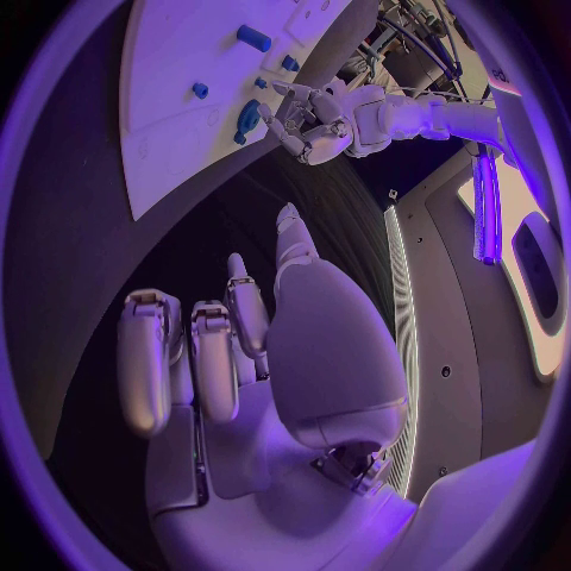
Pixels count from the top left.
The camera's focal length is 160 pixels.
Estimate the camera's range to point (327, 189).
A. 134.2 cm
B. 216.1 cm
A
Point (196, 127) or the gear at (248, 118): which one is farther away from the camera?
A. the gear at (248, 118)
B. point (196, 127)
A
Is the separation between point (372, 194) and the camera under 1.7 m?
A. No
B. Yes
A
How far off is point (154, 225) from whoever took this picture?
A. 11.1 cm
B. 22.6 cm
B
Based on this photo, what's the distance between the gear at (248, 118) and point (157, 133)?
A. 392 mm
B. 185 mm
B
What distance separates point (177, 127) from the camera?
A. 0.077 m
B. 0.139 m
B
